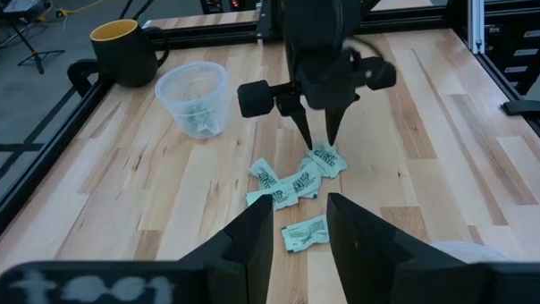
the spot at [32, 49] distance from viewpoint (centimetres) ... 286.2
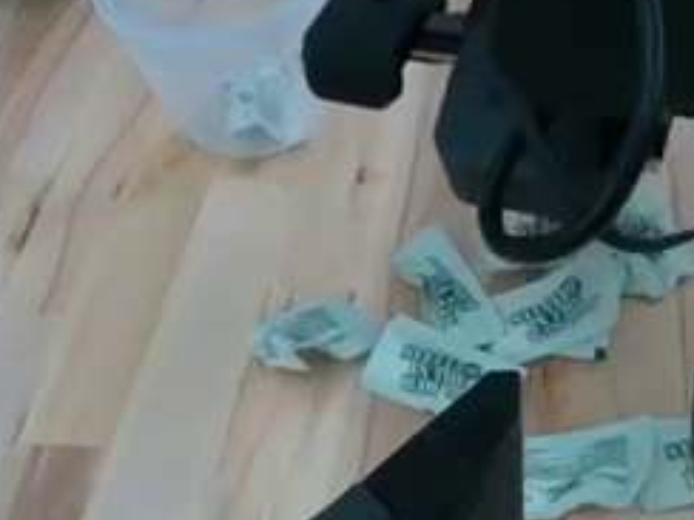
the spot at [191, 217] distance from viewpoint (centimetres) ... 45.1
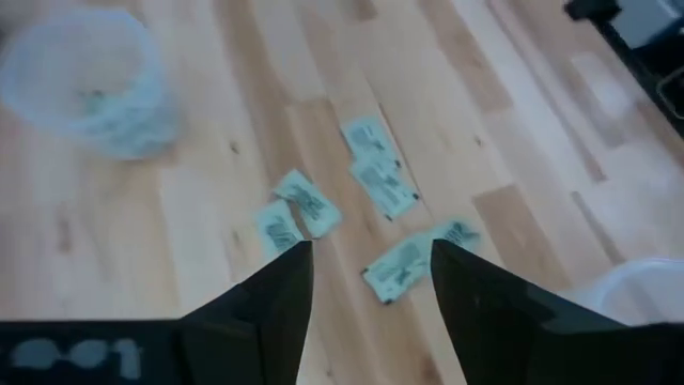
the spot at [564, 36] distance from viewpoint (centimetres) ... 38.6
